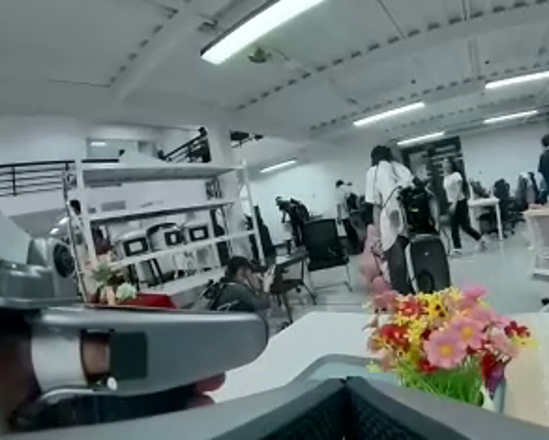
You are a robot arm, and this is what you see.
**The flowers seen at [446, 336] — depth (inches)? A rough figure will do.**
7

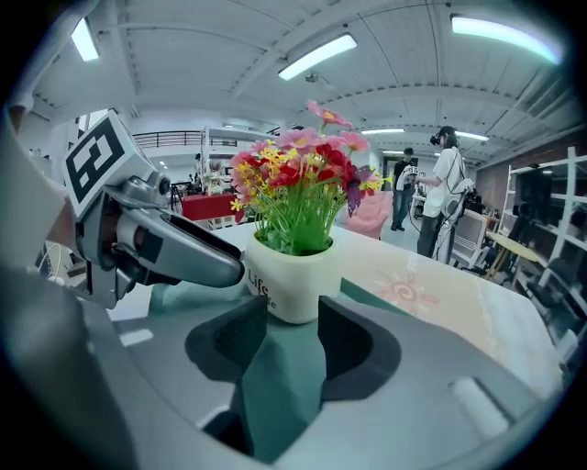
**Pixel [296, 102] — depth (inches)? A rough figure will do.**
105

